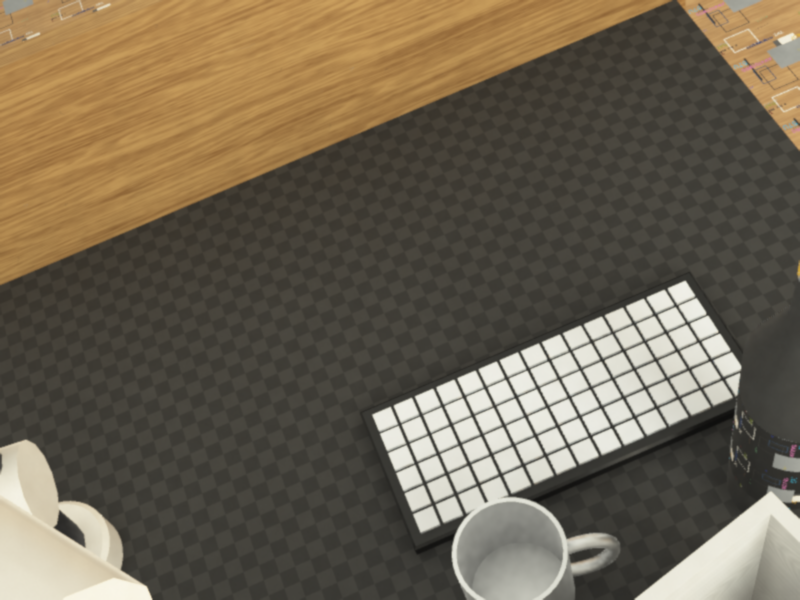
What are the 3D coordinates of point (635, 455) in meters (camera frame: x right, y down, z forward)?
(0.182, 0.120, 0.873)

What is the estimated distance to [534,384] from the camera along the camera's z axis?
91.8cm

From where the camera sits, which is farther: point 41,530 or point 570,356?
point 570,356

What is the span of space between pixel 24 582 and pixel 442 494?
1.705 ft

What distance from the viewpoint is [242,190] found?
110.7 cm

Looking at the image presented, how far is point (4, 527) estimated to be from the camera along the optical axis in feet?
1.361

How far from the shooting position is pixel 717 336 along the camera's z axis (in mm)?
907

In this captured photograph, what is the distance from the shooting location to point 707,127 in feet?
3.417

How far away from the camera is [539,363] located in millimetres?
926

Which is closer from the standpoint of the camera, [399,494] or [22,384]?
[399,494]

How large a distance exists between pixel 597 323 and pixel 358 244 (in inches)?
9.47

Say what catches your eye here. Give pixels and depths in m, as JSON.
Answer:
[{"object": "mug", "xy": [522, 553], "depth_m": 0.855}]

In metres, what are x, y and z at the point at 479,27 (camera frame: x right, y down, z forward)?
(0.075, -0.257, 1.068)

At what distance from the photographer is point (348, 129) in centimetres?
110.9

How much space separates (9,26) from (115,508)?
182.2cm

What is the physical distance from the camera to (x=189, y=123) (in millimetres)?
1029

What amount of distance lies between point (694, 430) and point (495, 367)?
0.542ft

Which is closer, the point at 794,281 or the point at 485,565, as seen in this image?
the point at 485,565
